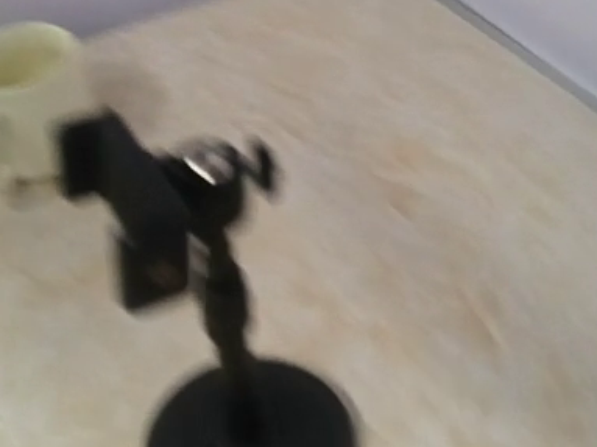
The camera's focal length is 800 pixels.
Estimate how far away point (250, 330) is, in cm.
47.5
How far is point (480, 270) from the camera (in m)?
0.502
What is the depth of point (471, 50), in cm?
69.9
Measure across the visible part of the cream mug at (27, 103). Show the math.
True size ≈ 12.6 cm
Edge pixels: (8, 25), (47, 179)
Size in pixels = √((47 − 8)² + (179 − 25)²) = 159 px
